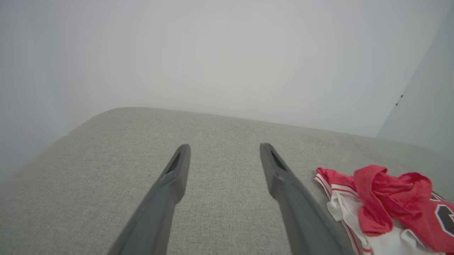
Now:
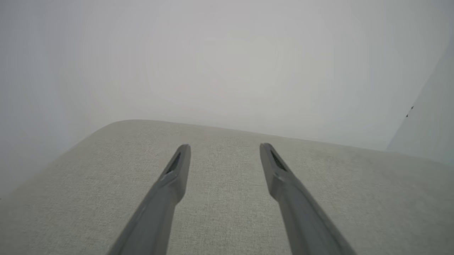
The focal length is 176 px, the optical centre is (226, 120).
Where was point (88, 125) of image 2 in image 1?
[83, 113]
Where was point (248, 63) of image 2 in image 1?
[243, 50]
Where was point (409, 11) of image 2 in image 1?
out of view
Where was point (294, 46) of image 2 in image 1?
[288, 34]
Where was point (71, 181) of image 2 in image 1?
[70, 163]
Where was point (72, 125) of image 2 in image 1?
[66, 113]
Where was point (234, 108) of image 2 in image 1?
[229, 95]
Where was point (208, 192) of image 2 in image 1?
[204, 172]
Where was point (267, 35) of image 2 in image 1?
[262, 21]
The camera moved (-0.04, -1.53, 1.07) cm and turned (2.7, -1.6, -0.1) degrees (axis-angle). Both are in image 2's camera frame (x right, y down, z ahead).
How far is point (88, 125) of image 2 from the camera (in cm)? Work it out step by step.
Same point in image 1: (83, 113)
Lens distortion: small
With the camera's turn undone = (83, 113) rotated by (-2.7, 1.6, 0.1) degrees = (91, 121)
Disparity in y = 121 - 125 = -4 px, too small to triangulate
Depth ~ 65.8 cm
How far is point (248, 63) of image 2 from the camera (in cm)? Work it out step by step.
Same point in image 1: (243, 50)
Lens distortion: small
With the camera's turn undone = (243, 50) rotated by (-2.7, 1.6, 0.1) degrees = (248, 59)
Disparity in y = 59 - 63 = -4 px, too small to triangulate
Depth ~ 56.5 cm
